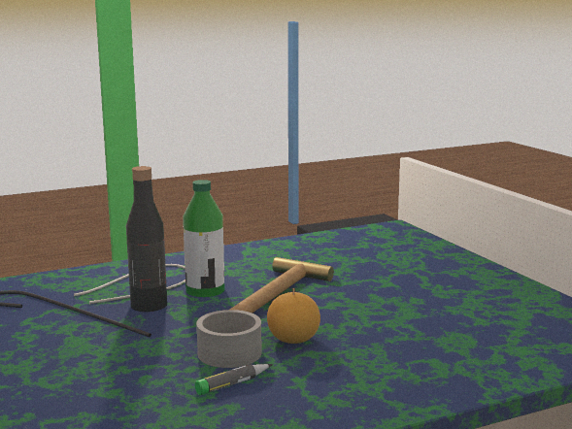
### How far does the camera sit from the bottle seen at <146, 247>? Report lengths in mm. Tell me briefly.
1287 mm from the camera.

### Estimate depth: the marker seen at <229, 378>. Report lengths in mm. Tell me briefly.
1066 mm.

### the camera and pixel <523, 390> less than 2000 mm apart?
Yep

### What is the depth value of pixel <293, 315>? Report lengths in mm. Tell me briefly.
Roughly 1165 mm.

